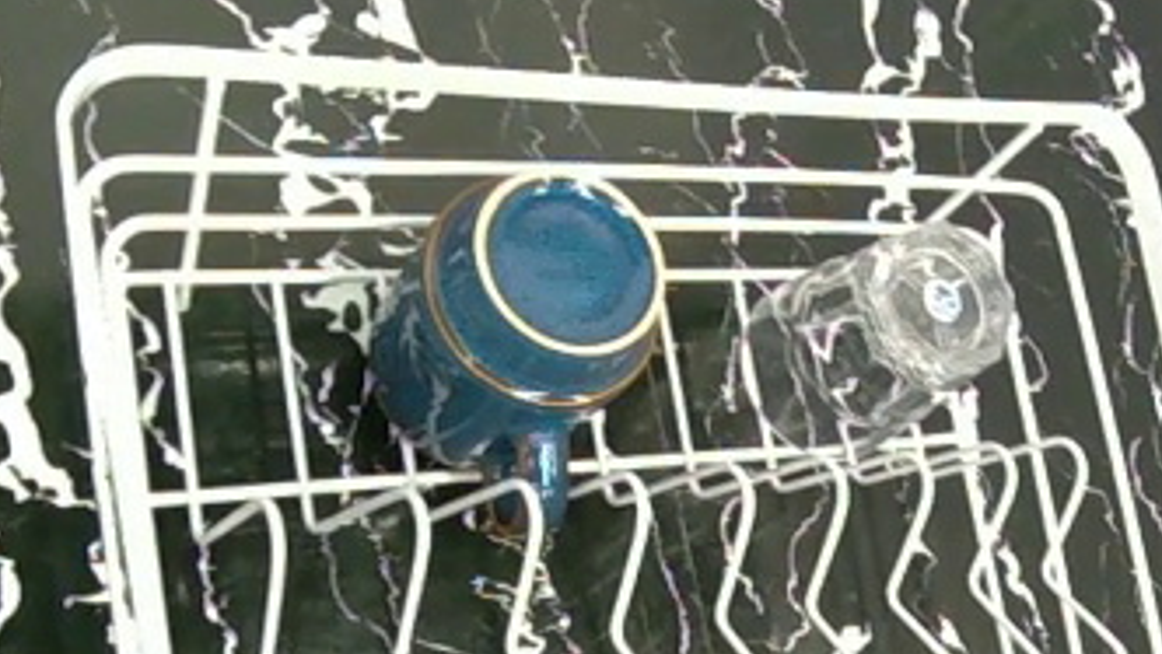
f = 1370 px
Which is further into the scene, the dish rack at (764,631) or the blue cup at (523,316)?
=> The dish rack.
the blue cup at (523,316), width
=> Close to 2.4 inches.
